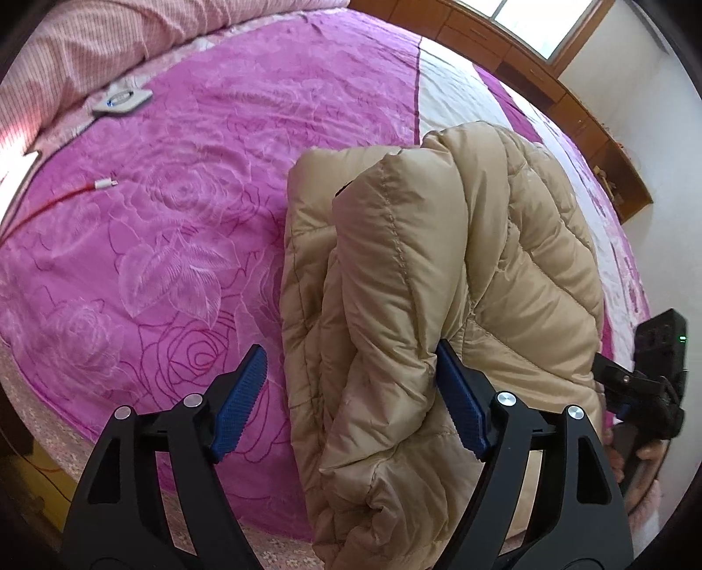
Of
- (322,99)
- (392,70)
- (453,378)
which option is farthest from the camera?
(392,70)

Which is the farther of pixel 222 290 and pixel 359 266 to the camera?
pixel 222 290

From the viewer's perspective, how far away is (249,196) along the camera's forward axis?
0.624 feet

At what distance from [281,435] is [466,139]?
0.187 metres

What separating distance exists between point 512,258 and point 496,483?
0.114 m

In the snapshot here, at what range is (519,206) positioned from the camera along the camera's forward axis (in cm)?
12.4

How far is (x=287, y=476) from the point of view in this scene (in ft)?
0.389

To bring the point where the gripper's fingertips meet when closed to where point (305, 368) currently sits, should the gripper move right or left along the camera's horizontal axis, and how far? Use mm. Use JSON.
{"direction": "left", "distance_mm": 23}

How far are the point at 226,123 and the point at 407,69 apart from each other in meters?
0.468

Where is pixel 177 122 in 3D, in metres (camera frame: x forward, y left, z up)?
(0.200, 0.184, 0.167)

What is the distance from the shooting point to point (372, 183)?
0.097 meters

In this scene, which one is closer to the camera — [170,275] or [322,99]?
[170,275]

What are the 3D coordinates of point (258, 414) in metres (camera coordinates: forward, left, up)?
(0.130, 0.052, -0.075)

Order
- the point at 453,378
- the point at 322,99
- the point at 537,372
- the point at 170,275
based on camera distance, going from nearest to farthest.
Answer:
the point at 453,378
the point at 537,372
the point at 170,275
the point at 322,99

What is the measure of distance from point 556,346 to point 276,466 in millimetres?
172

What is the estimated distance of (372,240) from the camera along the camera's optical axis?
3.85 inches

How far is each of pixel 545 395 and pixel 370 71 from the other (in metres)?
0.533

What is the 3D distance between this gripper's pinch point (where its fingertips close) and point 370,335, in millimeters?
36

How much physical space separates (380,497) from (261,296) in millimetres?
131

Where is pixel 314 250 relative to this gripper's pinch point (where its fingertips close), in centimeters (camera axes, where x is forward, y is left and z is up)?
(1.5, 2.0, 5.1)

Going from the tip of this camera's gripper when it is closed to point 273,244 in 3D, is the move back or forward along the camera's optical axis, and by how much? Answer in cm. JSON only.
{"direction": "forward", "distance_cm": 4.8}

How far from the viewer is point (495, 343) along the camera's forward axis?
120 mm

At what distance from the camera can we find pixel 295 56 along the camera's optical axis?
33.7 centimetres

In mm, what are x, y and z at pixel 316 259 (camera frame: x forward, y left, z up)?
(146, 19, 12)

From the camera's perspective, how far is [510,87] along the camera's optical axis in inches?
55.18

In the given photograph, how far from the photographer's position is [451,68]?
621mm

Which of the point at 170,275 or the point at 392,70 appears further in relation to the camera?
the point at 392,70
